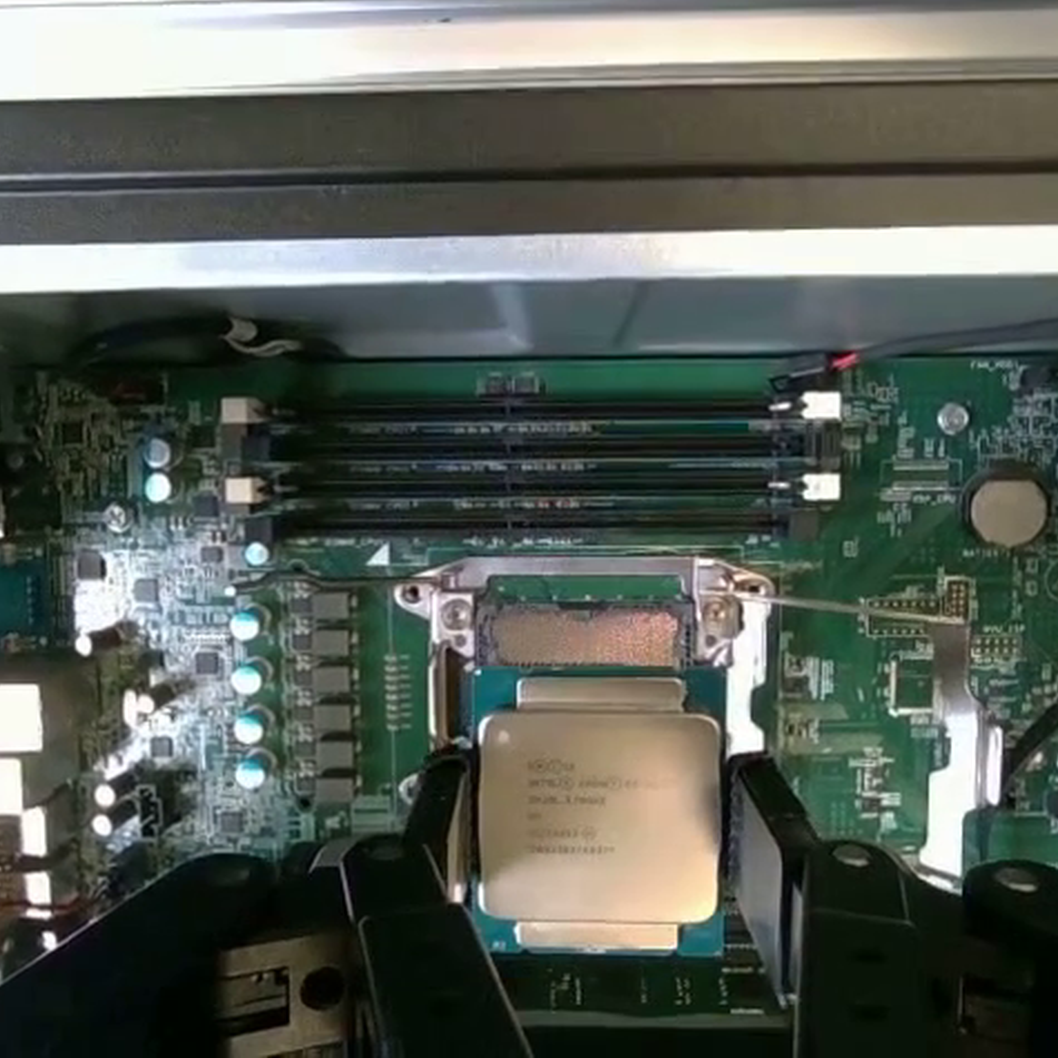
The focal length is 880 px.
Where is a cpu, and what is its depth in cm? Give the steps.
Position in the image: (598, 818)
Endpoints: (596, 944), (599, 679)
Span in the image = √((599 − 596)² + (944 − 679)²) = 265 px
Real span ≈ 4.2 cm
Distance = focal length × real span ÷ span in the image = 880 × 4.2 ÷ 265 = 13.9 cm
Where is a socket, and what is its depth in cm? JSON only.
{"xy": [591, 635], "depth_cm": 23.8}
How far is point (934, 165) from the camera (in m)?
0.084
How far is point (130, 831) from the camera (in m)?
0.253
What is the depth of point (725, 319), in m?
0.183
